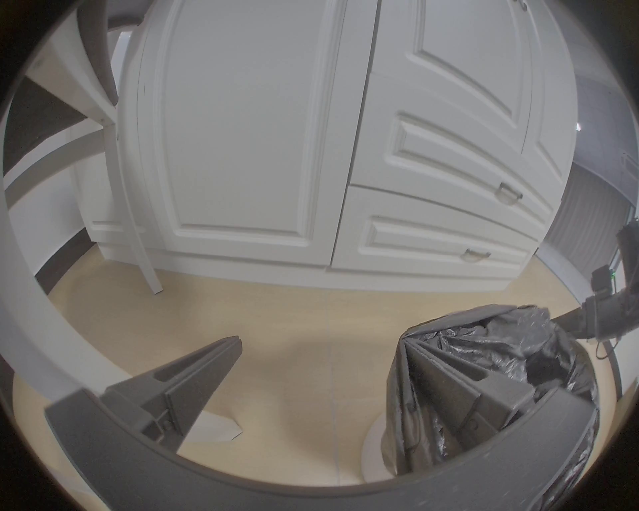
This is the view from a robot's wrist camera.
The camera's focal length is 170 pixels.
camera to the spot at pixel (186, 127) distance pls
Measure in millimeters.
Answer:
198 millimeters.
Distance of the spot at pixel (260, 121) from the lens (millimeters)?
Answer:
210 millimeters.
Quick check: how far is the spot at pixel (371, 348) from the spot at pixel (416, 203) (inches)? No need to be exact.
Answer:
12 inches.
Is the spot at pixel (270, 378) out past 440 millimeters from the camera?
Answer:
No.
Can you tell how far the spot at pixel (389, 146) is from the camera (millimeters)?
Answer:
235 millimeters.
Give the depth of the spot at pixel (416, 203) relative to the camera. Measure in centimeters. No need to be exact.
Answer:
29 centimeters.
